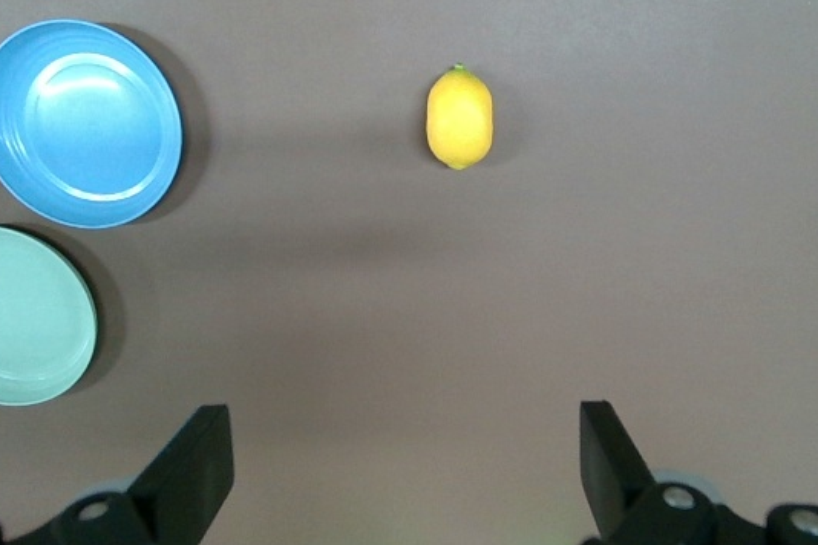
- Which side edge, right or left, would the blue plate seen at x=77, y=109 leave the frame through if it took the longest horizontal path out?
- right
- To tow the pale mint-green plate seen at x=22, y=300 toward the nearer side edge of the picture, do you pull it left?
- yes
